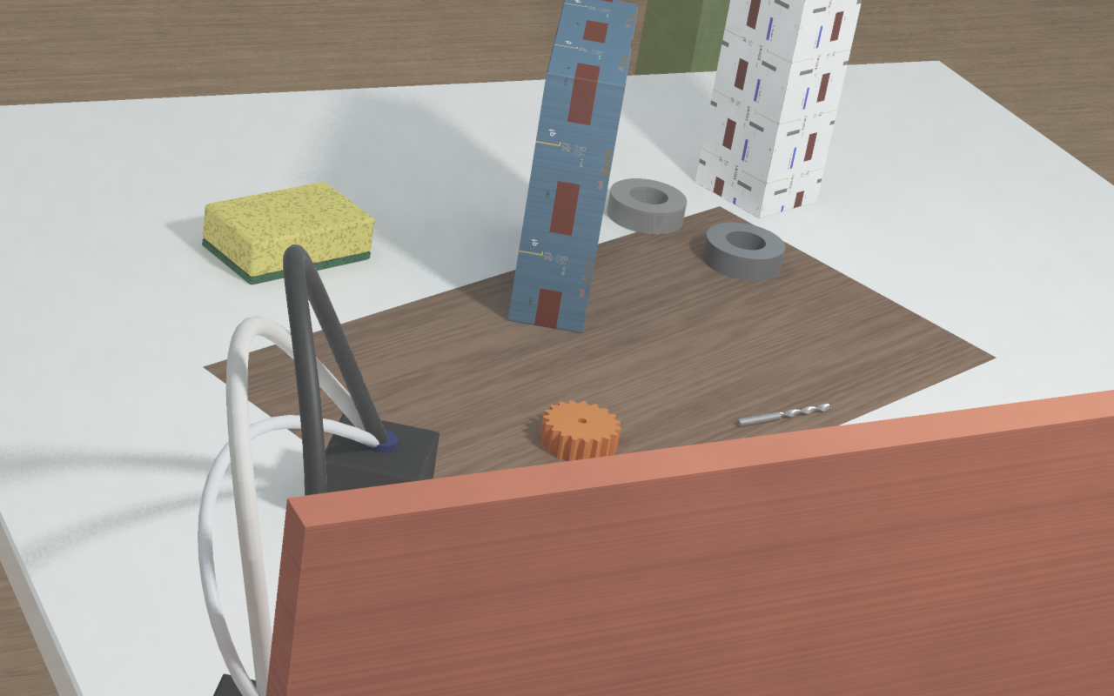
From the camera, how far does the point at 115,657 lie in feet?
4.135

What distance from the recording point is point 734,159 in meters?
1.888

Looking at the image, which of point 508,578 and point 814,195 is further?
point 814,195

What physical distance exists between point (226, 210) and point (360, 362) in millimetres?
180

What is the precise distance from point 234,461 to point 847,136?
42.36 inches

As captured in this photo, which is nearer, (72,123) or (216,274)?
(216,274)

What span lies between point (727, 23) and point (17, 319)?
2.077 feet

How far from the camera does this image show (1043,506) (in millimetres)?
1034

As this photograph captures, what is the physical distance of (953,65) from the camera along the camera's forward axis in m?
4.102

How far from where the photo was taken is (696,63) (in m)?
3.140

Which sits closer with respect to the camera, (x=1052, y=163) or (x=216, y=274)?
(x=216, y=274)

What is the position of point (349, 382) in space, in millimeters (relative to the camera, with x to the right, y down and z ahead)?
(-122, 20, 1350)

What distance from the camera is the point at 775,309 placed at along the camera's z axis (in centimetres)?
174.4

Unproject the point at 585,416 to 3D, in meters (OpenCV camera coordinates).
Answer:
(0.019, 0.045, 1.527)

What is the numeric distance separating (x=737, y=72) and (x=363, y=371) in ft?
1.540

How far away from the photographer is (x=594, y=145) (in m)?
1.594

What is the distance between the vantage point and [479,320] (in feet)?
5.444

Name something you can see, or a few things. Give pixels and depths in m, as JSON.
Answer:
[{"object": "box", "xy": [572, 163], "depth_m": 1.602}]
